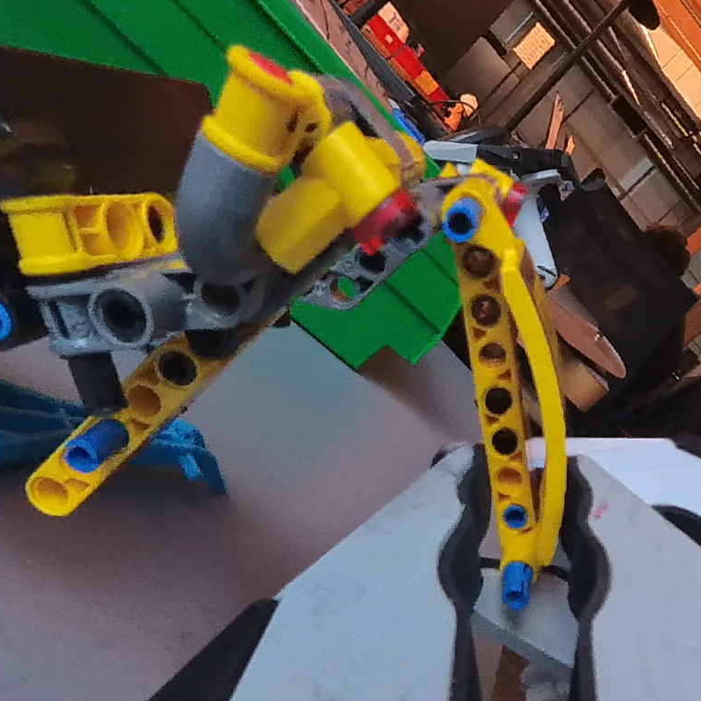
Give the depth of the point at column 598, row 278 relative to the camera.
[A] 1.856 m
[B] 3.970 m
A
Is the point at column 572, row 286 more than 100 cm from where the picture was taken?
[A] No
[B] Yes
B
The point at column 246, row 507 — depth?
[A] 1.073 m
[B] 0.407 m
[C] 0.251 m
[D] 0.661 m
C
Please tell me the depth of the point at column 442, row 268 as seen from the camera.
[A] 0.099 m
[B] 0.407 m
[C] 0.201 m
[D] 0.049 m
B
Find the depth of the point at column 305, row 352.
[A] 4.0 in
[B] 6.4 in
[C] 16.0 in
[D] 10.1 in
C
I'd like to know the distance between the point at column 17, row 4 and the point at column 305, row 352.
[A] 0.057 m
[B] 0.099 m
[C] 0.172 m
C
